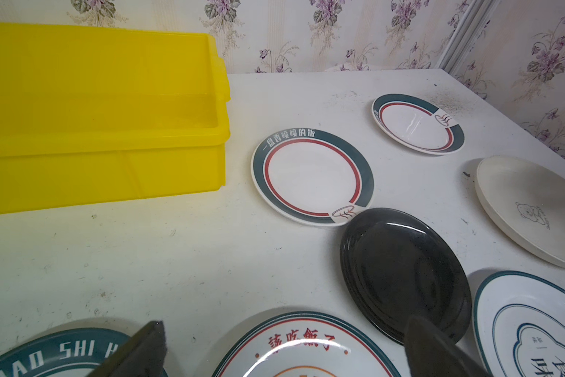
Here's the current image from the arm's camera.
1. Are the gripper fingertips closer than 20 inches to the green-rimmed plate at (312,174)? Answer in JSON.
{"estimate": true}
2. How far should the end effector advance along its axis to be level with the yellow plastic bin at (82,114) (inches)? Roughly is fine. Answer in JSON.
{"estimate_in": 13}
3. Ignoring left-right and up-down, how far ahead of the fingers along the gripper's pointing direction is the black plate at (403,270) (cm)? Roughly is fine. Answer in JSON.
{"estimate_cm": 16}
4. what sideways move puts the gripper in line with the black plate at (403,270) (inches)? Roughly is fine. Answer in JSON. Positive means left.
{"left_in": -6}
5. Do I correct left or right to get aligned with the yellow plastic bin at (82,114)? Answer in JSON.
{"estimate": "left"}
